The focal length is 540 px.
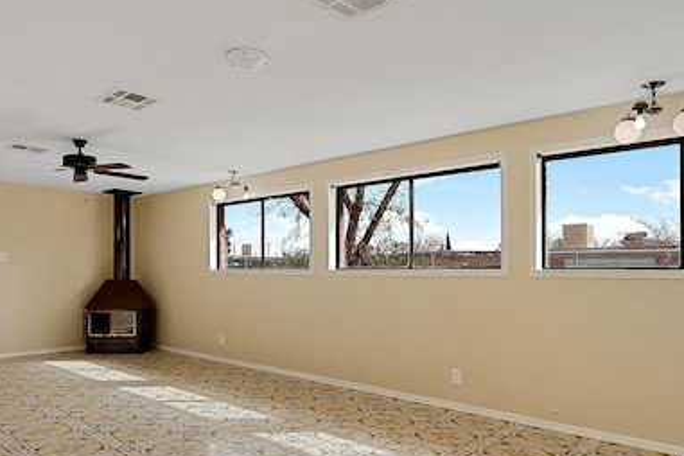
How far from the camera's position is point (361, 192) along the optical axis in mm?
5892

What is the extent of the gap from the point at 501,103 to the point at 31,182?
6179 millimetres

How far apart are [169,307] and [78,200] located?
7.08 ft

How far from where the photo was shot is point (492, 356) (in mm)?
4603

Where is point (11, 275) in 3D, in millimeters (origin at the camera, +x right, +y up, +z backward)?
(-4608, -661, -6976)

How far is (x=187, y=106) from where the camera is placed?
12.8ft

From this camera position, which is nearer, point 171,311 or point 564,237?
point 564,237

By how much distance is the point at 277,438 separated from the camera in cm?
386

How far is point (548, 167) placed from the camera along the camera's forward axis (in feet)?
15.0

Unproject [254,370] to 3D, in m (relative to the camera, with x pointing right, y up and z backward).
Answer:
(-1.09, -1.75, -6.36)

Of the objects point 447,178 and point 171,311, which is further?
point 171,311

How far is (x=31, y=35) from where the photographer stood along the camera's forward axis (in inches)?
105

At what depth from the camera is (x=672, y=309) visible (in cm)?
386

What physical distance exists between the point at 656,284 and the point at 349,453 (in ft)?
7.93

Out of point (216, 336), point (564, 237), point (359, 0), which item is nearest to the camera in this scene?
point (359, 0)

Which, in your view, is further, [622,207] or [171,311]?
[171,311]

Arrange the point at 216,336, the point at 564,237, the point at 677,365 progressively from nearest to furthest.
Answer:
1. the point at 677,365
2. the point at 564,237
3. the point at 216,336

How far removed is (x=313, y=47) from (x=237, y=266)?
4634 millimetres

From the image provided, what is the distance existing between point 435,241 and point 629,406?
6.82 ft

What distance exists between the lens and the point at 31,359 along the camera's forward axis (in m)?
6.70

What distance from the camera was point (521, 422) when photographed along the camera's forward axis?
4.39 meters

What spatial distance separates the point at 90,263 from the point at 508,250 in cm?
623

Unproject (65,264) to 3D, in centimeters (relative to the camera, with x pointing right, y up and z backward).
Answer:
(-415, -55, -759)
